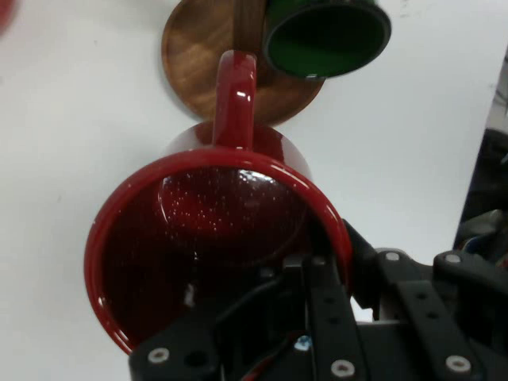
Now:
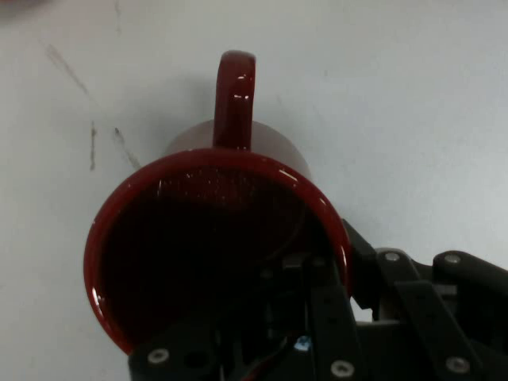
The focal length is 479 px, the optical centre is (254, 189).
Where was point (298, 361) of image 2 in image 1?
on the gripper
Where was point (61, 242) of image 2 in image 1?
out of view
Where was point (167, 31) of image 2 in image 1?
[29, 100]
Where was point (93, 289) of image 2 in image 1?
moved
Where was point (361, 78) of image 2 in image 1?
hidden
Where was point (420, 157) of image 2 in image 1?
hidden
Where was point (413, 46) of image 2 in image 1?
hidden
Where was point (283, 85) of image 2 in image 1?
[102, 158]
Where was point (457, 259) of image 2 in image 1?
on the gripper
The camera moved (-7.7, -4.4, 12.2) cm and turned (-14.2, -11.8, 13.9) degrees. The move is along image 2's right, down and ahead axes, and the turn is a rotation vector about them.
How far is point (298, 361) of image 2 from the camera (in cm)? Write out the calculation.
Same point in image 1: it moves with the camera, so can't triangulate
Depth by eye ≈ 10.5 cm
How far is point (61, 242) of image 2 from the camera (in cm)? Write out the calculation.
Same point in image 1: out of view, so can't triangulate
Depth by eye ≈ 31.4 cm
